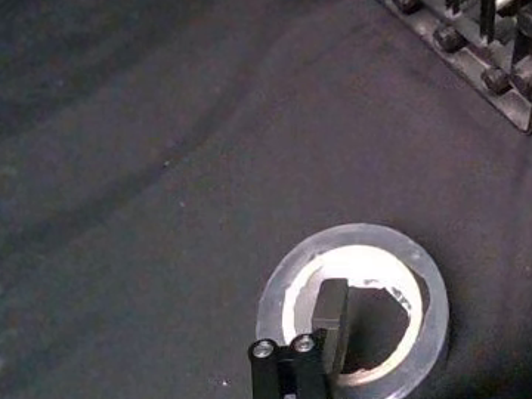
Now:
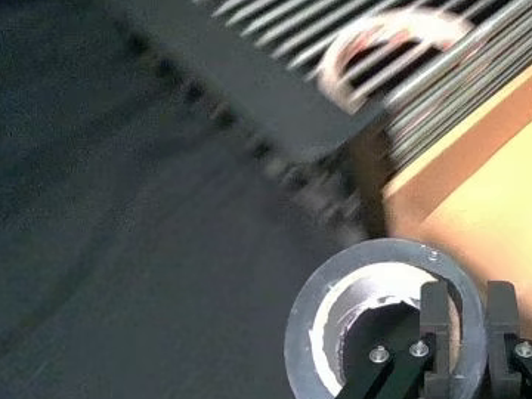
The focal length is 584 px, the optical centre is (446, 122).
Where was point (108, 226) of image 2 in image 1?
[248, 70]
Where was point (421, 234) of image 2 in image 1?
out of view
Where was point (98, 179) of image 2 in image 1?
[236, 22]
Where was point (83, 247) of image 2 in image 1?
[223, 88]
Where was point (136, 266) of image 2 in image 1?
[278, 113]
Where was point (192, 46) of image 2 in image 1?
out of view
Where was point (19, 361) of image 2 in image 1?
[165, 191]
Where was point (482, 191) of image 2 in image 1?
out of view
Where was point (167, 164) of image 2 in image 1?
[308, 14]
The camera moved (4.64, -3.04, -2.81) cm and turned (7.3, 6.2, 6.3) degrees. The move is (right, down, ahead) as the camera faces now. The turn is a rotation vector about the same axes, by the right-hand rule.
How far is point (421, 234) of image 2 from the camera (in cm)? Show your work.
Same point in image 1: out of view, so can't triangulate
Depth by eye ≈ 26.7 cm
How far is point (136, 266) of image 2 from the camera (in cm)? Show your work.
Same point in image 1: (278, 113)
Lens distortion: small
Without the rotation = (278, 113) rotated by (-7.3, -6.2, -6.3) degrees = (210, 212)
Disparity in x = 210 − 136 = 74 px
Pixels from centre = 210 − 446 = -236 px
Depth = (focal length × move right − pixels from centre × move ahead) ÷ disparity = (584 × 4.64 − (-236) × (-2.81)) ÷ 74 = (2709.76 − 663.16) ÷ 74 = 2046.6 ÷ 74 = 27.7 cm
